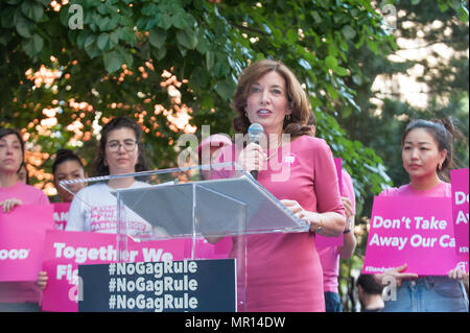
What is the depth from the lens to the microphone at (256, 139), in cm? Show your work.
Edge pixels: (255, 123), (255, 179)
Real size across the line of sight: about 22.9 cm
Size in pixels = 179 - 123 = 56 px
Focal length: about 1500 px
Distance from the camera = focal length * real size / size in pixels = 1500 * 22.9 / 56 = 613.4 cm
